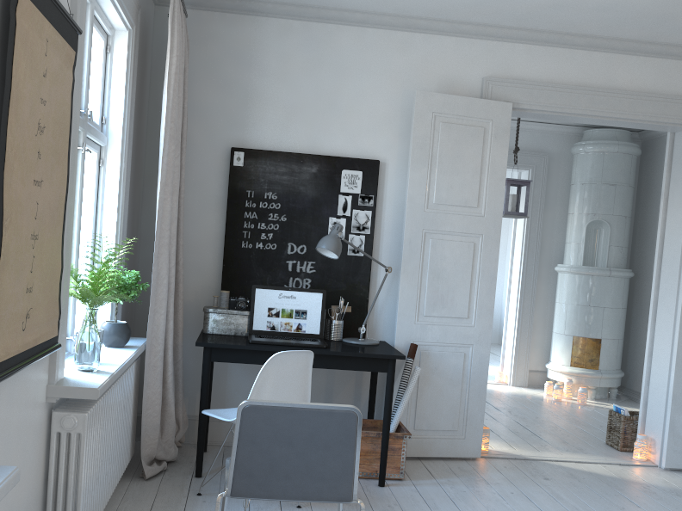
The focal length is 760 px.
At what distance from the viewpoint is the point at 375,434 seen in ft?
14.4

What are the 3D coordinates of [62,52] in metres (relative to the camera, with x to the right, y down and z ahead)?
(-0.90, -0.65, 2.46)

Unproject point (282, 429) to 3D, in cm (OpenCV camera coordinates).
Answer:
(-20, 59, 255)

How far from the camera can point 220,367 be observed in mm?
4882

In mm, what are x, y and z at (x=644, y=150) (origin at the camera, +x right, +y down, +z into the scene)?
(3234, -1120, 8324)

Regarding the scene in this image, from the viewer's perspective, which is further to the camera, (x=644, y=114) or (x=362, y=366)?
(x=644, y=114)

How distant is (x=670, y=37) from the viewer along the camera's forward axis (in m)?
4.98

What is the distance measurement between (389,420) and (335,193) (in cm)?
150

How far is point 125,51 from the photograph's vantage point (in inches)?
154

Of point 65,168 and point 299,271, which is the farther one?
point 299,271

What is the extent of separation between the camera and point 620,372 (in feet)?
25.8

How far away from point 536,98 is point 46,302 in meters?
3.61

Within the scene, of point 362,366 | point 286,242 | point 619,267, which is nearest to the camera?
point 362,366

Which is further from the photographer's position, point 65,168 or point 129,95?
point 129,95

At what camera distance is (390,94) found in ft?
16.4

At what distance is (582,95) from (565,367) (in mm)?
3563

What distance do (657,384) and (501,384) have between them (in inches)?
117

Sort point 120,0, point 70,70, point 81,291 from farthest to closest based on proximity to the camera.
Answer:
point 120,0 > point 81,291 > point 70,70

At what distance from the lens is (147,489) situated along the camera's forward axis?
12.8 feet

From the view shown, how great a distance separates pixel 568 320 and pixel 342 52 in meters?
4.20

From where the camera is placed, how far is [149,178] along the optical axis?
4.81 metres

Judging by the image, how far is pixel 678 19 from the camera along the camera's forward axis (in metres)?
4.62

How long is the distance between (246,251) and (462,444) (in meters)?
1.89
